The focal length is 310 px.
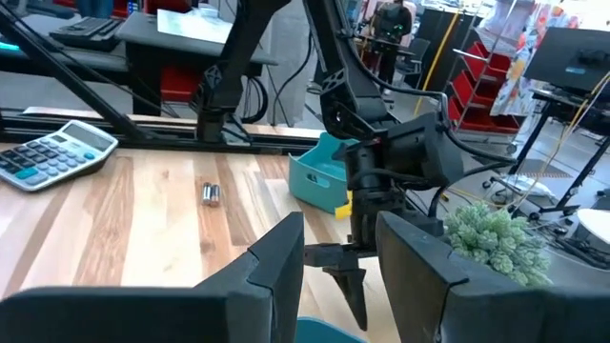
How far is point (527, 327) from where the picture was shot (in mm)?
40

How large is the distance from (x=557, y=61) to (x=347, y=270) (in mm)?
3090

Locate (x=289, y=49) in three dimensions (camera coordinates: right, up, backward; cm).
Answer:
(-14.9, 91.5, -228.0)

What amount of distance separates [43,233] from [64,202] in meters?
0.067

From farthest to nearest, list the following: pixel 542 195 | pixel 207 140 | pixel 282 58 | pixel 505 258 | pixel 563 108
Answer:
pixel 542 195 → pixel 563 108 → pixel 282 58 → pixel 207 140 → pixel 505 258

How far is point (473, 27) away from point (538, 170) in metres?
1.786

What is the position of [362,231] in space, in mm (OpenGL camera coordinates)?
(61, -67, -356)

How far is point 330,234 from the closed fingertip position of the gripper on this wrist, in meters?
0.408

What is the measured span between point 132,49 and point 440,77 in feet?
12.518

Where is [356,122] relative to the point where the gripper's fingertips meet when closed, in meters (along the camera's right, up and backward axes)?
(0.045, 0.077, -0.253)

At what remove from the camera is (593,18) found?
10.171 feet

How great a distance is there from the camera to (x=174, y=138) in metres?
0.633

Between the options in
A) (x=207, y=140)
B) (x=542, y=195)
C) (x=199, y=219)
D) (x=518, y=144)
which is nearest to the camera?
(x=199, y=219)

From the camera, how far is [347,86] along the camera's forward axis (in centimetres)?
37.0

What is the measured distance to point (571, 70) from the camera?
7.846 ft

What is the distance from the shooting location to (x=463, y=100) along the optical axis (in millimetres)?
3659

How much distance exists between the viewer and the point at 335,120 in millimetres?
382

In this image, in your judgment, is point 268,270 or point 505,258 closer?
point 268,270

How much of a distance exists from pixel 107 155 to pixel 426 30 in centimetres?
550.6

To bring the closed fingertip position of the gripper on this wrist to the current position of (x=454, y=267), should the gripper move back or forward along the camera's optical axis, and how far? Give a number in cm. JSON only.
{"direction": "back", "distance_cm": 4.3}

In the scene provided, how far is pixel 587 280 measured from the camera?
2052 mm

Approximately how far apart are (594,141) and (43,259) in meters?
4.637

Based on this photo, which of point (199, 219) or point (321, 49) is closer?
point (321, 49)

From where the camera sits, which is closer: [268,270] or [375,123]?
[268,270]

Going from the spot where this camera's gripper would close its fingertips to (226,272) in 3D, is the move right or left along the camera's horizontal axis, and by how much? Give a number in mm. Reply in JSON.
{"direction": "left", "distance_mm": 28}

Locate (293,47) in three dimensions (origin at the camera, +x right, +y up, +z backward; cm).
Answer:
(-12.1, 92.9, -228.0)

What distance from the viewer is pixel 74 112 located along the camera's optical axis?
2.157 feet
